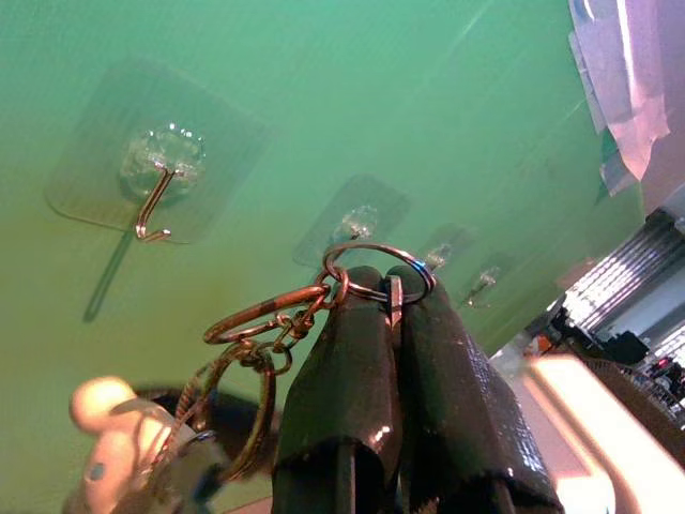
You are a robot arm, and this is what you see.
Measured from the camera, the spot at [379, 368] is 6.5 centimeters away.
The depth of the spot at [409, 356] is 7.0 centimeters.
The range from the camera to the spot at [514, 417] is 6.1 centimeters.
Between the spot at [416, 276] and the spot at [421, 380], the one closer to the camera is the spot at [421, 380].
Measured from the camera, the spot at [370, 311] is 7.8 centimeters away.
